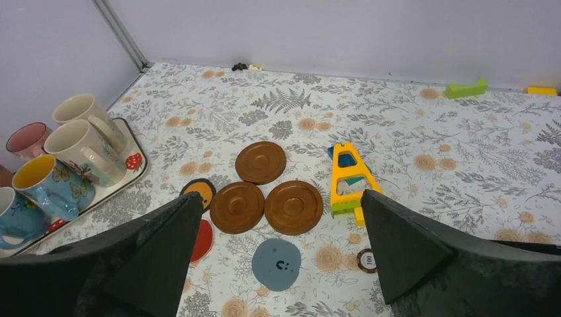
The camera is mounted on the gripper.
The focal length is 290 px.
1. I want to know how far the poker chip at (366, 259) is from the camera.
A. 879 mm
B. 124 mm
C. 457 mm
D. 238 mm
C
2. The point at (511, 200): more than 220 mm from the lens or not?
A. Yes
B. No
A
3. From where this photo was taken, how far away is the point at (170, 304)?
A. 109 mm
B. 57 mm
C. 30 mm
A
4. How far into the scene is the point at (542, 65), counting from the camera?
A. 917 mm
B. 371 mm
C. 1442 mm
D. 583 mm
D
5. Can you estimate how far the poker chip at (366, 259) is from the point at (36, 68)?
A. 5033 mm
B. 909 mm
C. 2845 mm
D. 1608 mm
B
6. Tell me how far into the scene the point at (64, 238) sits, measured from the camera.
A. 375 mm
B. 243 mm
C. 581 mm
D. 157 mm
C
